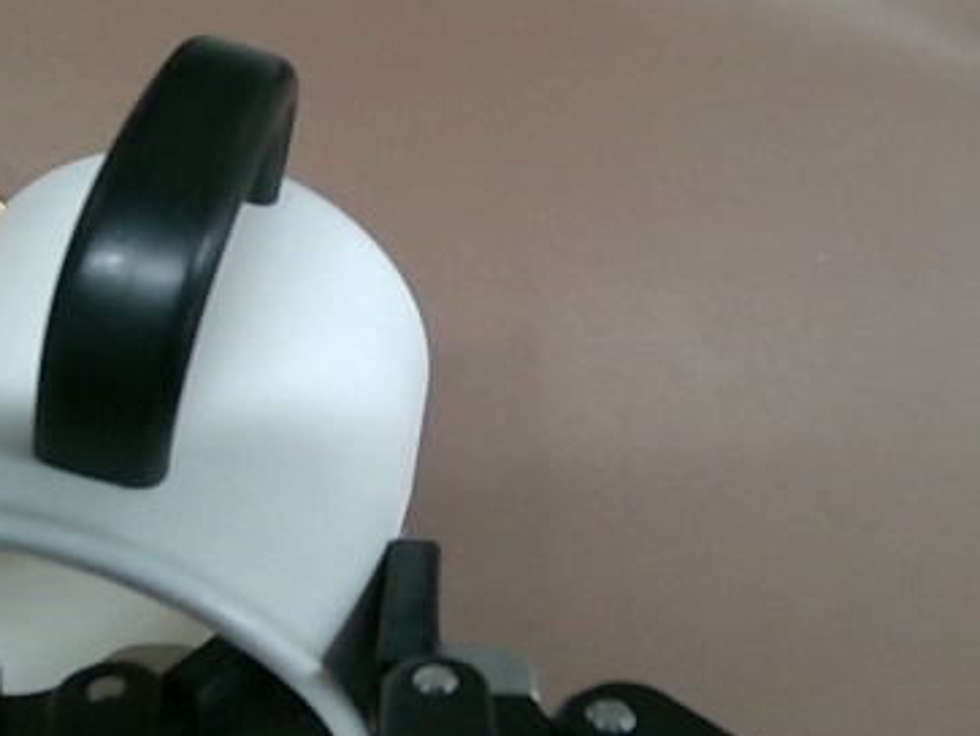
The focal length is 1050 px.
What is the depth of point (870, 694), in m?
0.541
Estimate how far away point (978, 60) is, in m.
0.655
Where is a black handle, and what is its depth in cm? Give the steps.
Location: (198, 147)
Edge pixels: (71, 472), (242, 48)
Size in pixels = sqrt((242 - 71)**2 + (472 - 48)**2) = 457 px
Actual size ~ 5.7 cm
Distance from the camera = focal length * actual size / size in pixels = 1050 * 5.7 / 457 = 13.1 cm
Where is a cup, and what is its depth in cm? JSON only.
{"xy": [163, 461], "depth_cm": 11.9}
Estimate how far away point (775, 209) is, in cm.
58.3
